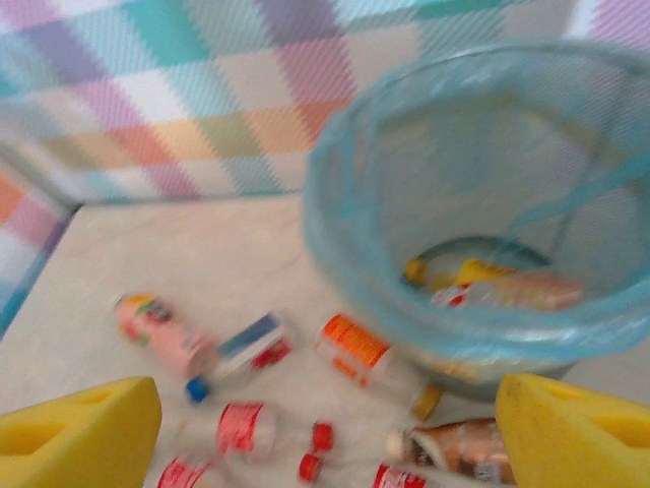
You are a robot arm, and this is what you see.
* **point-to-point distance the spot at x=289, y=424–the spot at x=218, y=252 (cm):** 31.0
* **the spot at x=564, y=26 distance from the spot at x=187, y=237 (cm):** 61.9
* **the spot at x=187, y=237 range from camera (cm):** 71.7
